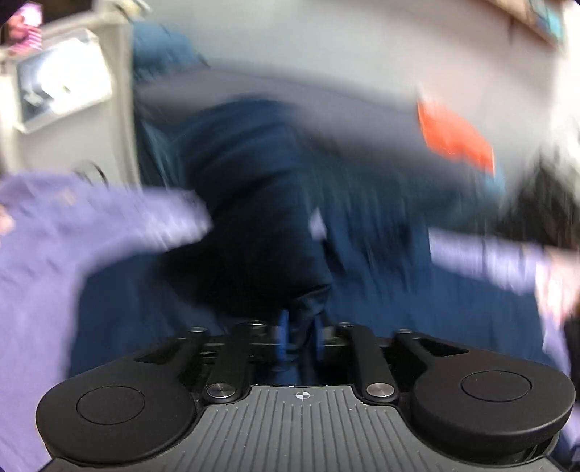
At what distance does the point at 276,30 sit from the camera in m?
1.088

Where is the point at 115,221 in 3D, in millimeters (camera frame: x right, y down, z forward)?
(-262, -38, 321)

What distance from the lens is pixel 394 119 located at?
2.784 ft

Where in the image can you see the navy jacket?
(254,189)

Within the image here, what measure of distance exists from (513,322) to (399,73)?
1.273m

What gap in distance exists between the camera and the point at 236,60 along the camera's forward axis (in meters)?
1.238

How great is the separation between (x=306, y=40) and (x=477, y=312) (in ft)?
4.630

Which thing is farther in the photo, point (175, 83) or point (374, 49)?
point (374, 49)

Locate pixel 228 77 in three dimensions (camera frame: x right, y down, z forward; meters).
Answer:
(-0.310, -0.739, 0.984)

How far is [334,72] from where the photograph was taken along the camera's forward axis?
3.871 feet

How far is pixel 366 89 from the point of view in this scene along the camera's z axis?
118.6 cm

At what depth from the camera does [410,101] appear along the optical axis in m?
1.128

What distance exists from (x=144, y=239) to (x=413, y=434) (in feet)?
1.165

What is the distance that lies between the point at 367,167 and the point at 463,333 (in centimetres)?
59.8

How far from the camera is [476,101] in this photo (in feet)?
3.356

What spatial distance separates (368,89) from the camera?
1.174m

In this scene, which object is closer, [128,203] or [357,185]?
[128,203]

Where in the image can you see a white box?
(61, 80)

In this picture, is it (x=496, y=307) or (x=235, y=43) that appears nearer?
(x=496, y=307)
